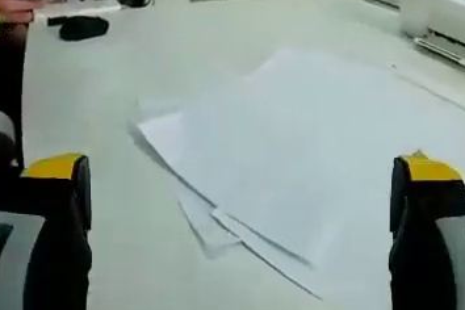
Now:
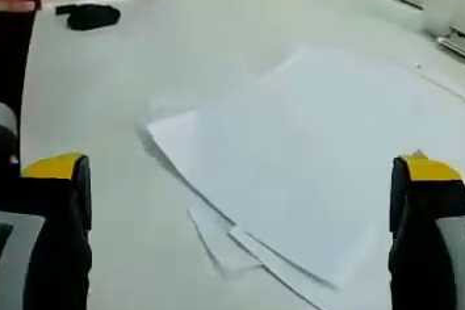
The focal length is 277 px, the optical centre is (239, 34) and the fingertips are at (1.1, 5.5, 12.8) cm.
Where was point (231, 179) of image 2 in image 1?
[215, 169]
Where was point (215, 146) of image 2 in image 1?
[200, 141]
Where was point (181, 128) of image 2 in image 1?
[171, 126]
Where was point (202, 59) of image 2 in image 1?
[187, 65]
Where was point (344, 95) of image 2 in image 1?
[320, 94]
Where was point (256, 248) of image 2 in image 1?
[235, 227]
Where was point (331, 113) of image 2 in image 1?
[308, 111]
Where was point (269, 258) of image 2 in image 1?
[246, 234]
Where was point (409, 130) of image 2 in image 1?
[385, 127]
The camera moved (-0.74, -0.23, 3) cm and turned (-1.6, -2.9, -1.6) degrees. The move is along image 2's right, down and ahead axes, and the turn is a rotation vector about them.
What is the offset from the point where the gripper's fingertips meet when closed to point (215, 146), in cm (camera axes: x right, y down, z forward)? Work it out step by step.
Same point in image 1: (200, 141)
Lens distortion: small
Corrected for the turn = (200, 141) rotated by (1.6, 2.9, 1.6) degrees = (212, 131)
Parallax in y = 131 - 146 = -15 px
Pixels from centre = 131 - 34 = 97 px
Depth = (focal length * move down - pixels from centre * move ahead) / parallax = (277 * (-0.23) - 97 * 3) / (-15) = (-63.71 - 291) / (-15) = -354.71 / (-15) = 23.6 cm
Right of the camera: about -2.2 cm
Down from the camera: about 10.1 cm
Offset = (right, down, depth) - fingertips = (-2.2, 10.1, 23.6) - (1.1, 5.5, 12.8) = (-3.3, 4.6, 10.8) cm
If I closed now, would that point be between the fingertips? no
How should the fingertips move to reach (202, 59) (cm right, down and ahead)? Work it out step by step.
Same point in image 1: (187, 65)
Lens distortion: small
Corrected for the turn = (187, 65) rotated by (1.6, 2.9, 1.6) degrees = (201, 56)
Parallax in y = 56 - 59 = -3 px, too small to triangulate
Depth: about 38.8 cm
Right of the camera = (x - centre x) * depth / focal length = (202 - 239) * 38.8 / 277 = -5.2 cm
Down from the camera = (y - centre y) * depth / focal length = (59 - 34) * 38.8 / 277 = 3.5 cm
Offset = (right, down, depth) - fingertips = (-5.2, 3.5, 38.8) - (1.1, 5.5, 12.8) = (-6.3, -2.0, 26.0) cm
If I closed now, would that point be between the fingertips? no
